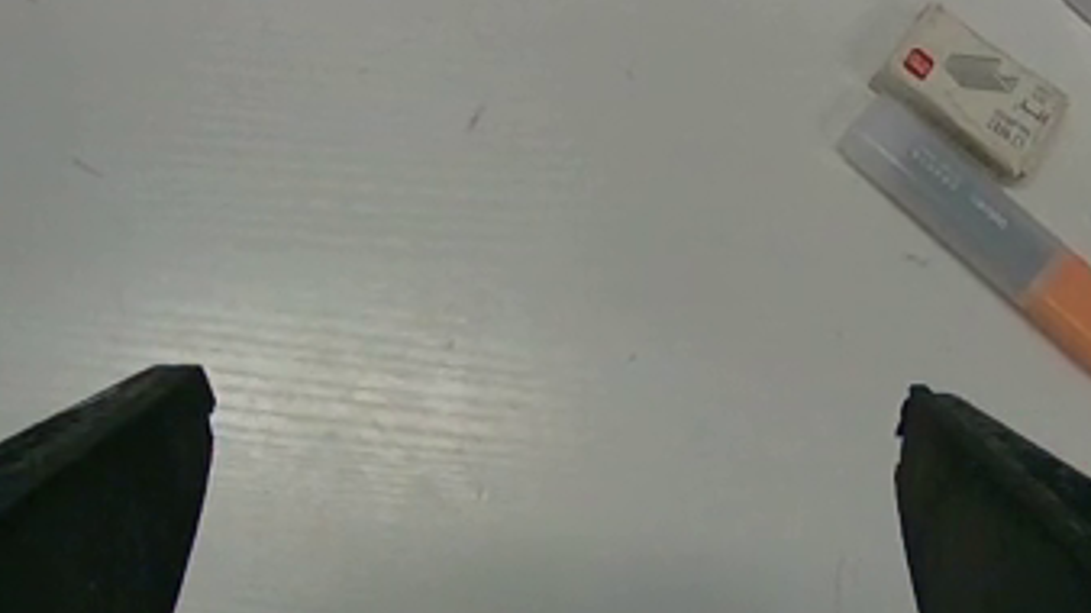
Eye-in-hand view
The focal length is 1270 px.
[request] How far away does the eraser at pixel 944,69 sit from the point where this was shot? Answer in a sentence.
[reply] Relative to the camera, the eraser at pixel 944,69 sits at a depth of 15.3 in.
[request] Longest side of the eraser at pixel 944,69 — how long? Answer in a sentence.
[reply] End to end, the eraser at pixel 944,69 spans about 2.2 in.
